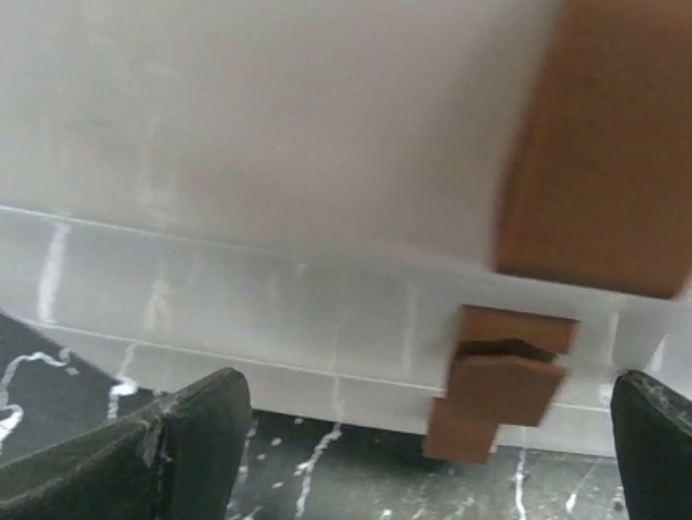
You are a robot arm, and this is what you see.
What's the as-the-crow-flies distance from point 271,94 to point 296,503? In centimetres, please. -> Approx. 19 centimeters.
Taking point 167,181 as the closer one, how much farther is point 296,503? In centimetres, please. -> Approx. 14 centimeters.
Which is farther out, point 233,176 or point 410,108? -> Point 233,176.
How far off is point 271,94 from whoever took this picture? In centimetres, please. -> Approx. 8 centimeters.
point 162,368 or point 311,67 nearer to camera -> Point 311,67.
